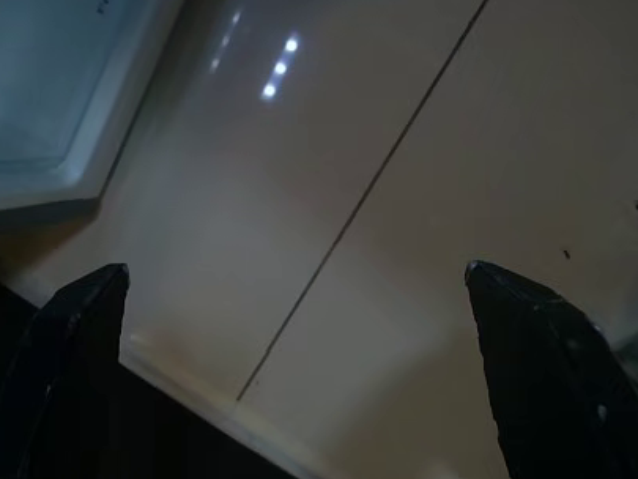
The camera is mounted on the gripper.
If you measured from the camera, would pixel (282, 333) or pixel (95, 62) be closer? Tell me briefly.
Pixel (95, 62).

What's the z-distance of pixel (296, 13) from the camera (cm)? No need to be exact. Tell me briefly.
Around 62 cm.

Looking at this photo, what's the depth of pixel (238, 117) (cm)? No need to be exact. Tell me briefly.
Somewhere near 64 cm.

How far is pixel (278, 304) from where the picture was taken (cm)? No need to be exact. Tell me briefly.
Somewhere near 64 cm.

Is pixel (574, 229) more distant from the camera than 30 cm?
yes

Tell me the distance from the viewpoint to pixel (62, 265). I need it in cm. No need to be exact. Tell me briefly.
Depth: 65 cm.

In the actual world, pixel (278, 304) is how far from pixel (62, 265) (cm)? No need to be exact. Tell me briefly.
Roughly 23 cm in a straight line.

